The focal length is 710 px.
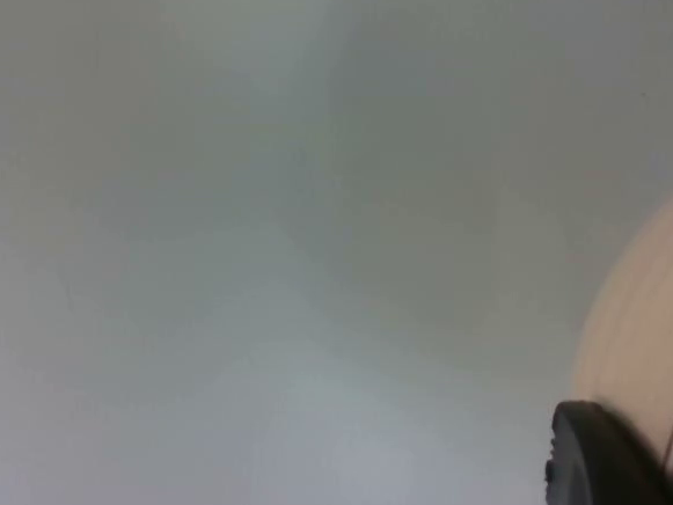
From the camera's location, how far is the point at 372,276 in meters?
0.21

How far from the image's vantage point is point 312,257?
0.21 metres

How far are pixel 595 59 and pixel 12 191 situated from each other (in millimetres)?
171

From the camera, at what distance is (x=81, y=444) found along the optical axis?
0.662 ft

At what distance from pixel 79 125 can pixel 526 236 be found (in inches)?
5.26

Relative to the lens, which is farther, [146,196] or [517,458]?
[517,458]

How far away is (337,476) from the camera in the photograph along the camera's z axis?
219 millimetres

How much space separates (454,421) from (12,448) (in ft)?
0.43

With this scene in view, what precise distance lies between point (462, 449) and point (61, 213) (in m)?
0.14

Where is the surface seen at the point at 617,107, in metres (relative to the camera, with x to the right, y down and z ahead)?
(0.086, -0.044, 0.220)

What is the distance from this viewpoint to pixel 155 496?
0.21 metres

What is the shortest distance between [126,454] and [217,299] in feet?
0.17

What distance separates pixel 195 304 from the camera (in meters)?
0.20

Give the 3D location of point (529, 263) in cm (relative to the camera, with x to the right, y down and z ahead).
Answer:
(6.0, 0.3, 22.2)

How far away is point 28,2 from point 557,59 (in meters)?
0.15

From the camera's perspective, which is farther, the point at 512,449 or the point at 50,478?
the point at 512,449

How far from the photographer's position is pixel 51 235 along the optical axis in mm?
192

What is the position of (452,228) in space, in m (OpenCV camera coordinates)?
(0.035, -0.007, 0.215)

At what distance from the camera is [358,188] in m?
0.21

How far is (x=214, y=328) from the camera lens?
205mm

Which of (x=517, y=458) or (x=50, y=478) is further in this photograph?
(x=517, y=458)
